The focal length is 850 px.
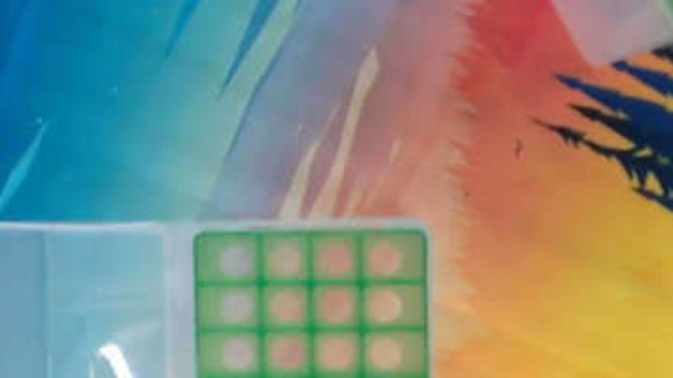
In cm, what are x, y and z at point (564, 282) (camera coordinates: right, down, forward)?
(11.6, 4.8, 43.5)

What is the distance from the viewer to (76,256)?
438 mm

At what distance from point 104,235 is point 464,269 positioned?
0.186 m

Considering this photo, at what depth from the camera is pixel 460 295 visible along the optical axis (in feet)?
1.429

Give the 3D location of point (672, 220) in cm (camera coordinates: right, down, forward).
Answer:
(16.9, 1.6, 43.4)

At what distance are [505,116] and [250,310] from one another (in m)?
0.193

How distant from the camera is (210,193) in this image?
438 mm

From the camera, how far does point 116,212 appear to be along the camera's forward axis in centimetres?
43.9

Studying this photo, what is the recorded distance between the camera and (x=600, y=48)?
0.407 meters

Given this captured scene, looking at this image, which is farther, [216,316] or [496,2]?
[496,2]

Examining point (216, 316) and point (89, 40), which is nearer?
point (216, 316)

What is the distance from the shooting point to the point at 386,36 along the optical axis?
1.429 feet

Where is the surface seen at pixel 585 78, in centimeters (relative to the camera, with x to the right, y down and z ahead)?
(12.5, -5.5, 43.4)

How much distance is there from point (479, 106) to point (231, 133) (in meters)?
0.127

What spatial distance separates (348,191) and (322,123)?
0.122 ft

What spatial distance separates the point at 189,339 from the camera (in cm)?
30.7

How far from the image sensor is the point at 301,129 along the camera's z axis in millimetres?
437

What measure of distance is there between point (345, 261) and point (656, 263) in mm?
206

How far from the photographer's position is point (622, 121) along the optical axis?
1.423 ft

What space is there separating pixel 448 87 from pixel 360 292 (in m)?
0.167
